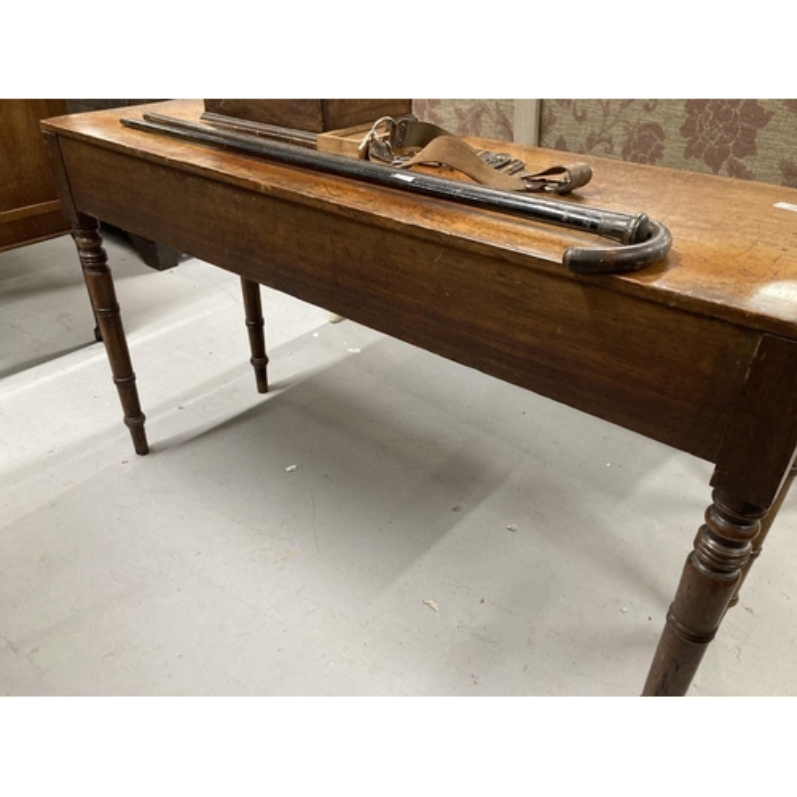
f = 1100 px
The brown leather strap seen at column 472, row 161 is how far from the camera in m? Number only. Answer: 1.75
Which is closer to the camera if you compare the table leg foot seen at column 110, row 324 and the black cane shaft seen at column 447, row 190? Answer: black cane shaft
How far is pixel column 62, row 431 from me, looking through this camera in m? Number only. Answer: 2.63
What's the camera's distance to the table apron seen at column 443, row 297 in m? Number only. Answer: 1.61
Pixel column 665, row 157 closer than 4 meters to the lens? Answer: yes
What's the camera's distance to pixel column 530, row 684 in m? Number only. Answer: 1.94
